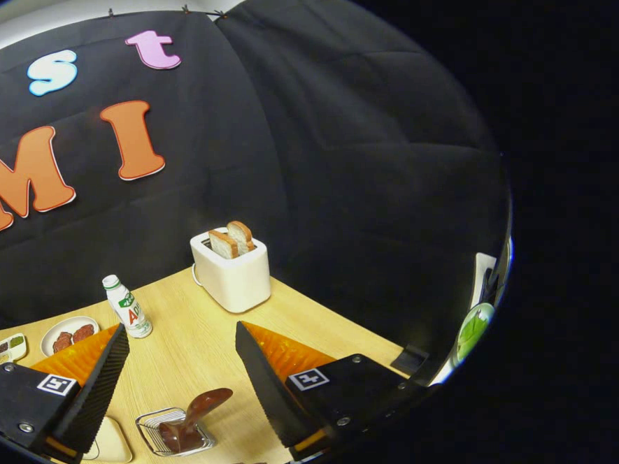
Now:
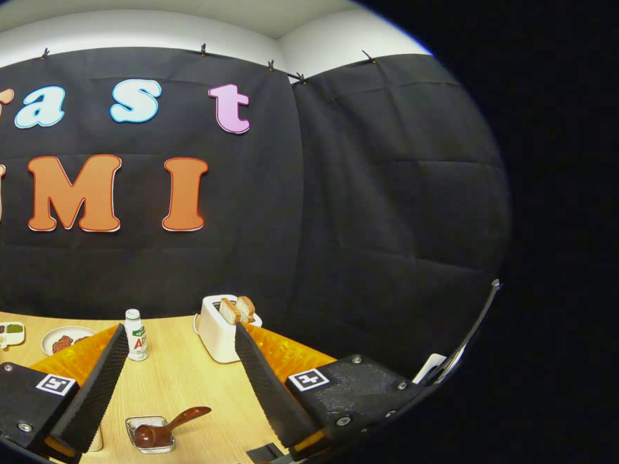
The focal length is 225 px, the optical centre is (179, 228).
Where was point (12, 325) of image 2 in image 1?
[14, 338]
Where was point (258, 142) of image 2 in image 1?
[195, 71]
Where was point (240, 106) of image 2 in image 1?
[164, 45]
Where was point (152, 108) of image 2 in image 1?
[71, 72]
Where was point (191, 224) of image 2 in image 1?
[152, 166]
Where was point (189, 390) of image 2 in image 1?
[211, 359]
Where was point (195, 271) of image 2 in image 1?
[174, 215]
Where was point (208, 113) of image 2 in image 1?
[131, 59]
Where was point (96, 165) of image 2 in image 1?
[30, 142]
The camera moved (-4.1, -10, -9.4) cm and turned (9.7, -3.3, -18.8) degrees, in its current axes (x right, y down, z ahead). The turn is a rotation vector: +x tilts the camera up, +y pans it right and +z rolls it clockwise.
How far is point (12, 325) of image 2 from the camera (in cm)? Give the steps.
In image 1: (14, 338)
Lens distortion: too large to triangulate
Estimated depth ≈ 59.4 cm
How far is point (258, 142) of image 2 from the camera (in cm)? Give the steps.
In image 1: (195, 71)
Lens distortion: too large to triangulate
Estimated depth ≈ 87.9 cm
